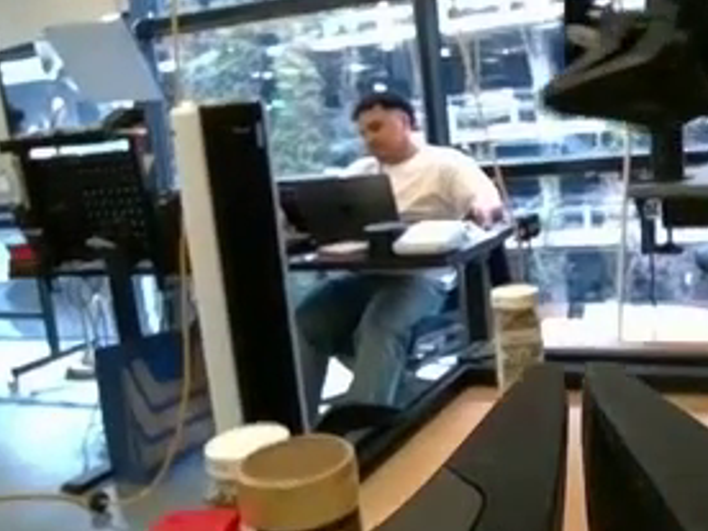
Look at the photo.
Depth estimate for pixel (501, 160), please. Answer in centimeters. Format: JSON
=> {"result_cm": 346.6}
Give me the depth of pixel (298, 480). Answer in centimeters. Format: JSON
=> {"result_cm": 39.6}
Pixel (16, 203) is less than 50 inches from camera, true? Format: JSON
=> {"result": false}
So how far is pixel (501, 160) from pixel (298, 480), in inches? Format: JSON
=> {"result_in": 125.5}
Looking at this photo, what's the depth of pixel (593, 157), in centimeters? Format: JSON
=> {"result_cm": 329.4}
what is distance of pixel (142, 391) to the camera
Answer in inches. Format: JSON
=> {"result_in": 119.8}
